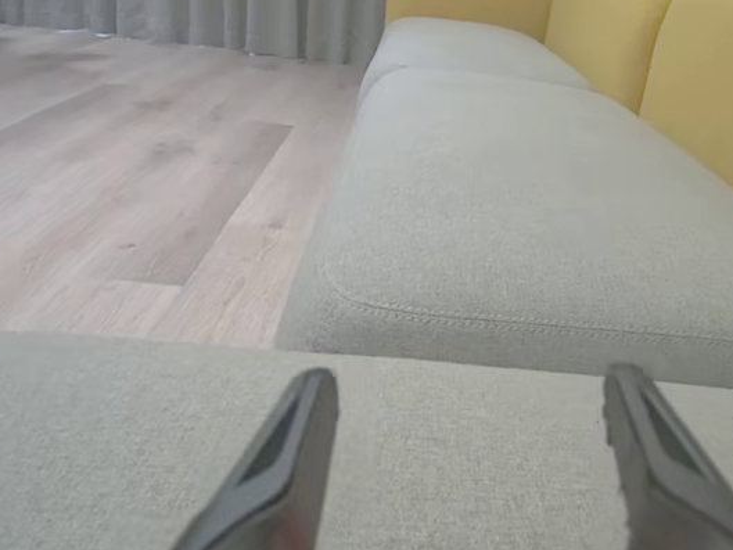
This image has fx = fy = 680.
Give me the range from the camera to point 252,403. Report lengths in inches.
Roughly 13.5 in
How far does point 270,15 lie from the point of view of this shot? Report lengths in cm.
Roughly 356.8 cm
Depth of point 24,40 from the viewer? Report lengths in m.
Roughly 3.297 m
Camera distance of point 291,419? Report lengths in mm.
Roughly 95 mm
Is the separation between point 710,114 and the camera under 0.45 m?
No
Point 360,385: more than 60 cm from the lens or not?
No
